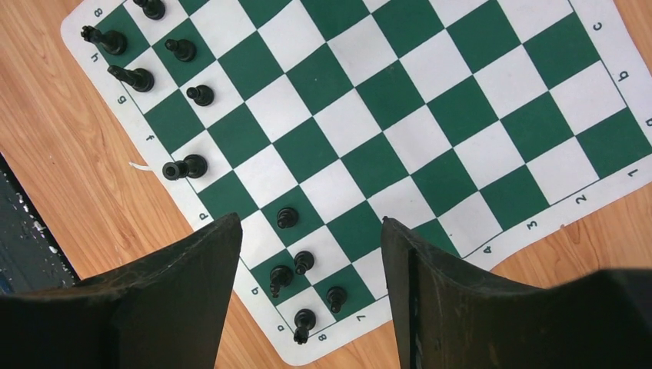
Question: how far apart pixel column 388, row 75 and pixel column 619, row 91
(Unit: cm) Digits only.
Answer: 15.5

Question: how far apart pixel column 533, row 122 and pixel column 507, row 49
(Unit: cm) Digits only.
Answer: 5.4

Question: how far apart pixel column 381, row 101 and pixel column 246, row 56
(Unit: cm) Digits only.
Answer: 10.4

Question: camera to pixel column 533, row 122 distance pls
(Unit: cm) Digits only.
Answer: 23.0

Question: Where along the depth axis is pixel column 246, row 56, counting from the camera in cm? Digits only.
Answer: 24.2

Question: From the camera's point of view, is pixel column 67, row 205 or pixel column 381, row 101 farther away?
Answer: pixel column 67, row 205

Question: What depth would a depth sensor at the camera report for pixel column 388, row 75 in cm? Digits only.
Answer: 23.4

